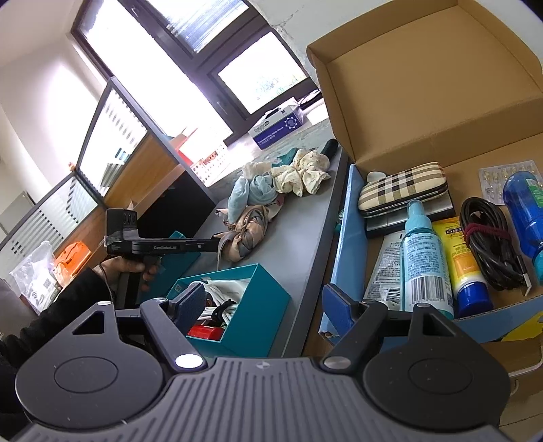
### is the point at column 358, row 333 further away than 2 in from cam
yes

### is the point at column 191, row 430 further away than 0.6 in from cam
yes

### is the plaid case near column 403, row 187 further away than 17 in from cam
no

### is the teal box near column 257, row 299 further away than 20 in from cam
no

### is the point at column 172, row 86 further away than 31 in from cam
yes

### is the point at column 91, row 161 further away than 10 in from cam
yes

